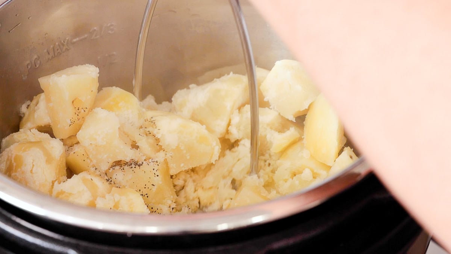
(1) I need the width of the boiled potato chunk located at <212, 101>. Answer in inches. Answer in JSON.
Solution: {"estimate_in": 1.4}
